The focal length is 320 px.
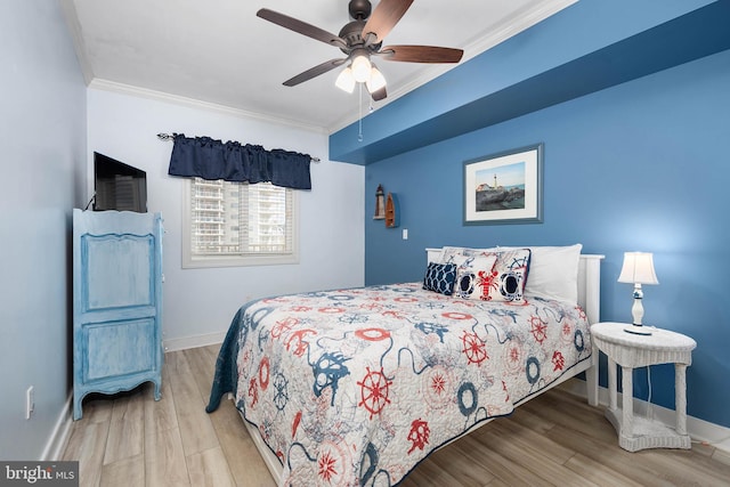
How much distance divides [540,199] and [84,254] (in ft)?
11.1

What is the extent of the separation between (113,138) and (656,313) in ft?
15.2

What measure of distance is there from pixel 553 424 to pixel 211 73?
376 cm

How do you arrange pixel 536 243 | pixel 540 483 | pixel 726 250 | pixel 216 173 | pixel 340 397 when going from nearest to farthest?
pixel 340 397 < pixel 540 483 < pixel 726 250 < pixel 536 243 < pixel 216 173

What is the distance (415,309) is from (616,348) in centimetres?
115

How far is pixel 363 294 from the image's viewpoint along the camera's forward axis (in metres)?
2.42

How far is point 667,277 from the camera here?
2064 mm

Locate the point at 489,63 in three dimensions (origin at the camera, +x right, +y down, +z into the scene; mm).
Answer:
(921, -1329, 2395)

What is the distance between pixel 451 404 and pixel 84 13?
10.5 ft

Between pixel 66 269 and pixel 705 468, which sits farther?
pixel 66 269

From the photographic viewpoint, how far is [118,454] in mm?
1730

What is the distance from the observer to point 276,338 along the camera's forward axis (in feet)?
5.13

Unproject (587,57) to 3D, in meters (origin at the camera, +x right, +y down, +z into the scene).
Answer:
(1.32, -1.10, 1.93)

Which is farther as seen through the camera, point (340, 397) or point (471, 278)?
point (471, 278)

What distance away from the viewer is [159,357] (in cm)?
236

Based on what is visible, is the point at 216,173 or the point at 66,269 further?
the point at 216,173

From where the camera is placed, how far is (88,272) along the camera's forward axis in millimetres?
2131

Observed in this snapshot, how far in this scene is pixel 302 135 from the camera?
4.16 meters

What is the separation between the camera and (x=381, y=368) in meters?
1.22

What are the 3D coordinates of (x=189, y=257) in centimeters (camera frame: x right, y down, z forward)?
(-186, 15, 345)

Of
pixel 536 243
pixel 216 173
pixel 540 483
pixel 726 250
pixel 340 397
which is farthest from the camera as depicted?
pixel 216 173

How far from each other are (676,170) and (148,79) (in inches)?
164

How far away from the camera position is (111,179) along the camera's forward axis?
8.03ft
